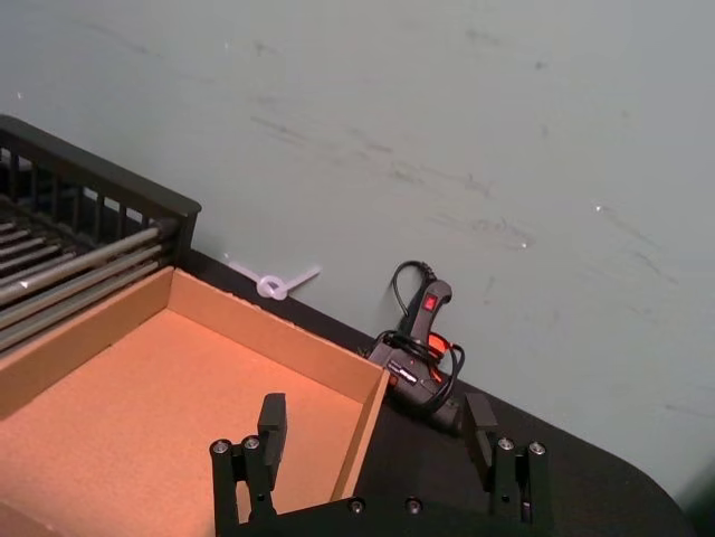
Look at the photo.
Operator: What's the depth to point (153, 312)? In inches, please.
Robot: about 14.1 inches
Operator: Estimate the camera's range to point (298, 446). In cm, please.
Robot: about 29.9 centimeters
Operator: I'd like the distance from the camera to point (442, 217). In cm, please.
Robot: about 38.3 centimeters
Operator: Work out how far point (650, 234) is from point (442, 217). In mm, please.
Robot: about 161 millimeters
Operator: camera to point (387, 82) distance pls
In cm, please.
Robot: about 36.0 centimeters
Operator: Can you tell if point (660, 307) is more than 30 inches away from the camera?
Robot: nope
